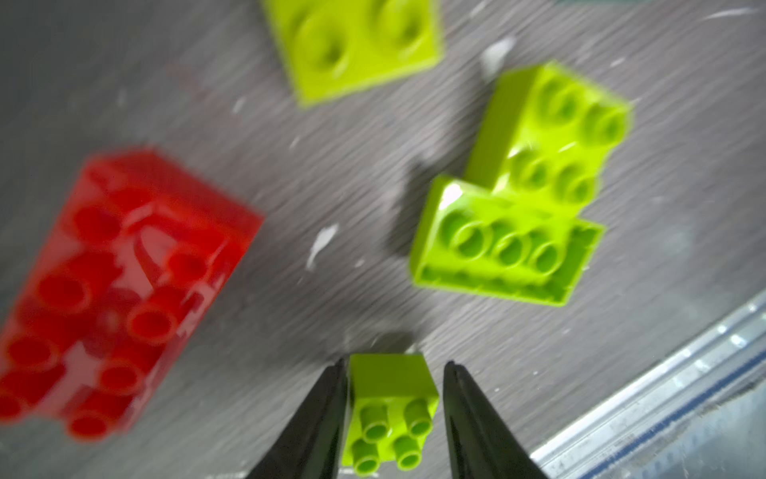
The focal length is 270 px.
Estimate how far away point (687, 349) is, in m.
0.16
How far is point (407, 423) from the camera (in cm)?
9.0
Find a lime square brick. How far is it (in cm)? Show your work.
Position in the image: (395, 394)
Endpoints: (352, 412), (433, 418)
Span in pixels = √((433 − 352)² + (418 − 412)²) = 81 px
True span ≈ 2.7 cm
Distance = focal length × true span / span in pixels = 270 × 2.7 / 81 = 9.0 cm
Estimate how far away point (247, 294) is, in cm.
8.5
